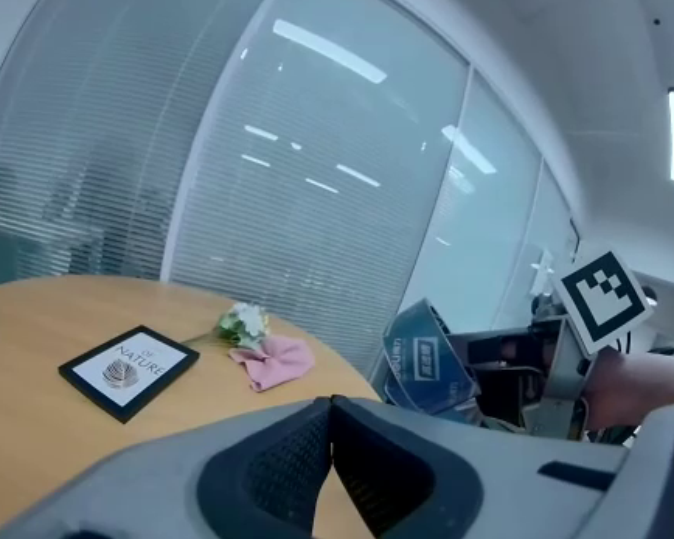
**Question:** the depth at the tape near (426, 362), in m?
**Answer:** 0.158 m

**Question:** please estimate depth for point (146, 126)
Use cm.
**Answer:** 60.0 cm

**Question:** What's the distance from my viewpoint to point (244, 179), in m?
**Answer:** 0.780 m

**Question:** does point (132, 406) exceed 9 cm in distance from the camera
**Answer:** yes

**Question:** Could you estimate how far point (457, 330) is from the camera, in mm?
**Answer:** 1477 mm

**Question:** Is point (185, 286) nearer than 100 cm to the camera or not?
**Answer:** yes

